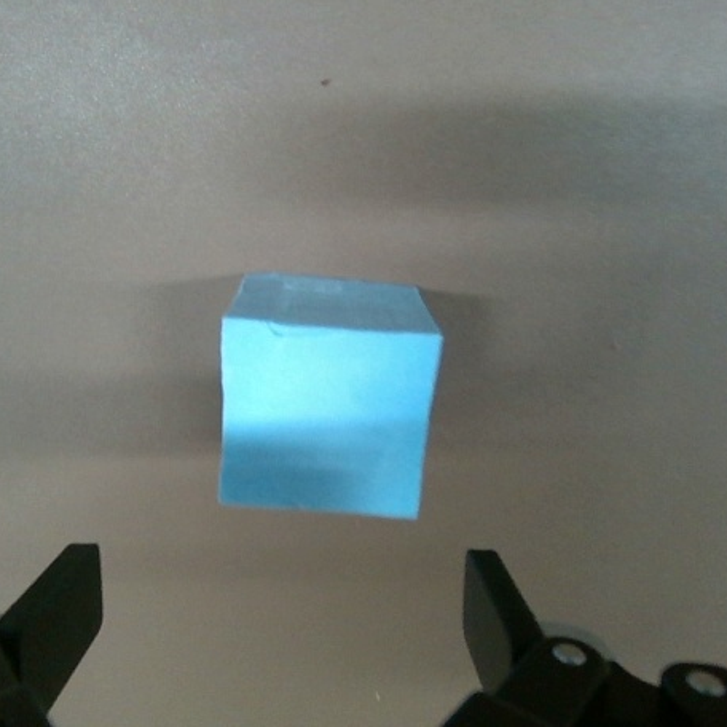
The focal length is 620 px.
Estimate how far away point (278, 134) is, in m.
0.20
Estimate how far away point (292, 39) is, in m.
0.19
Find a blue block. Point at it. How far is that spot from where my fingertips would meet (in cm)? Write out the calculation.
Where the fingertips would meet: pixel (283, 584), depth: about 16.4 cm
Blue block: pixel (329, 359), depth: about 16.6 cm
Forward = object depth - fingertip depth = 16.6 - 16.4 = 0.2 cm
Right of the fingertips: about 1.2 cm
Down from the fingertips: about -6.0 cm
Distance = sqrt(forward^2 + right^2 + down^2) = sqrt(0.2^2 + 1.2^2 + (-6.0)^2) = 6.1 cm
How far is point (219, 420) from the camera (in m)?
0.24
